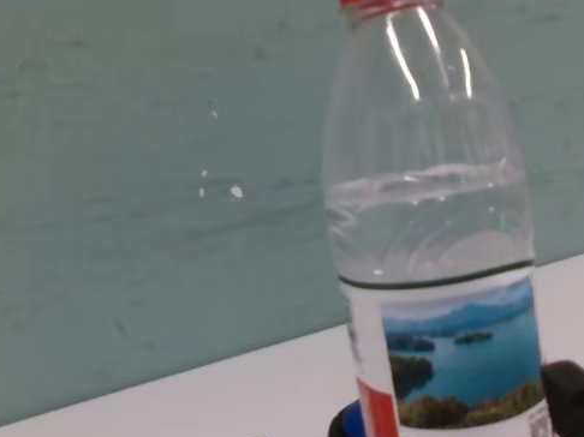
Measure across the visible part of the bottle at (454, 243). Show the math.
Actual size: about 5.9 cm
Edge pixels: (333, 253), (532, 237)
Size in pixels = sqrt((532 - 333)^2 + (253 - 237)^2) = 200 px
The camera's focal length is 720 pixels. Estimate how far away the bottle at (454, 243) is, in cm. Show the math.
Depth = focal length * actual size / size in pixels = 720 * 5.9 / 200 = 21.2 cm
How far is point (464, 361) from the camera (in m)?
0.213
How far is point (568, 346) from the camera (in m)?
0.464
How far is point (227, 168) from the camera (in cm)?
52.3
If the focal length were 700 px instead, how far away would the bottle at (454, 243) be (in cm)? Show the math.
Depth = focal length * actual size / size in pixels = 700 * 5.9 / 200 = 20.6 cm
